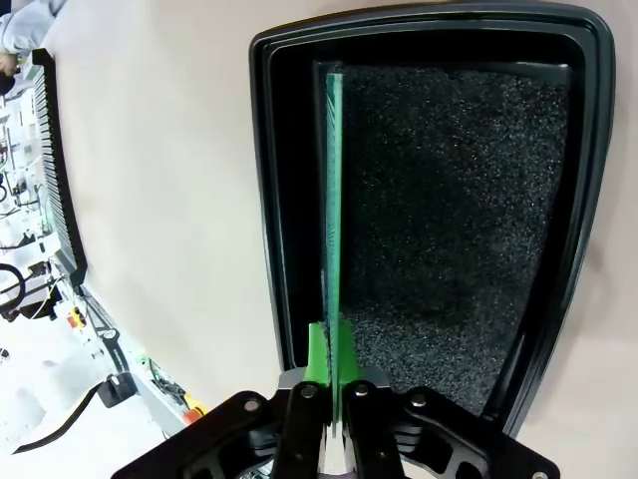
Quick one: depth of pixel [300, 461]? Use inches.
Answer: 2.9 inches
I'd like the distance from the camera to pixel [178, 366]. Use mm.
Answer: 437 millimetres
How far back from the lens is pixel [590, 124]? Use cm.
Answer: 7.4 centimetres
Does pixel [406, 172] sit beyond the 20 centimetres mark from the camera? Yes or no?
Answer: no
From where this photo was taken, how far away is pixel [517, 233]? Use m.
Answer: 0.114 metres
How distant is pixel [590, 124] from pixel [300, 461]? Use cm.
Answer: 11.6 centimetres
